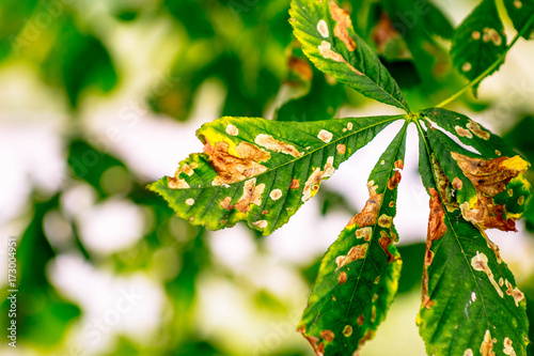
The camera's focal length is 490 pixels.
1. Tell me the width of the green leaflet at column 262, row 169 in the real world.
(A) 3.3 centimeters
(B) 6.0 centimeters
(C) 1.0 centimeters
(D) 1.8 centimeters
B
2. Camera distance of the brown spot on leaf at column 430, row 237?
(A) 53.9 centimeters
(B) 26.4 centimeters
B
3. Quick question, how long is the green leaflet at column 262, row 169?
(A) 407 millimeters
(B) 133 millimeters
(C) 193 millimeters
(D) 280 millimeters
B
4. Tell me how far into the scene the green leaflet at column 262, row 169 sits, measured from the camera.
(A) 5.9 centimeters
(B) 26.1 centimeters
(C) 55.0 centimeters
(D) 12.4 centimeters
B
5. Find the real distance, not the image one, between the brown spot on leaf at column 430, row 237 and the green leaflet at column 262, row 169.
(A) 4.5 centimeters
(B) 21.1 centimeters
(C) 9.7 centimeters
C
